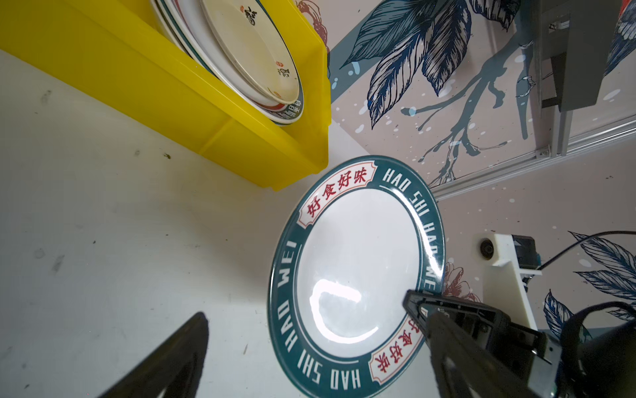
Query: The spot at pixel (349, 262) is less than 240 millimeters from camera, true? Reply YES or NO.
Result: YES.
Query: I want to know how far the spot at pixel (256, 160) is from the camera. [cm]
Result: About 24.0 centimeters.
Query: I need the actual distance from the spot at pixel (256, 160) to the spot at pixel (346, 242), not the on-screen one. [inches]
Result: About 5.0 inches.
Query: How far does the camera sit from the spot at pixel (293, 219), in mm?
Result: About 140 millimeters.
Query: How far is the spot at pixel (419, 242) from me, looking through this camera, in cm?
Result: About 21.4 centimeters.
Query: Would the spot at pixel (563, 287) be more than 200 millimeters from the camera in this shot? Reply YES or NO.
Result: YES.
